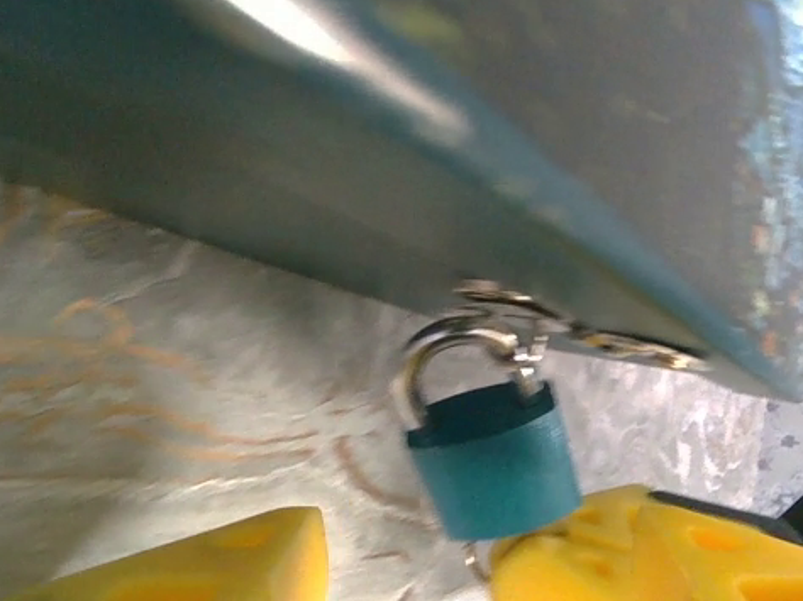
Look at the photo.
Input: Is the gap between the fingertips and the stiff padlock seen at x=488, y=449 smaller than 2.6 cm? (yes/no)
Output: yes
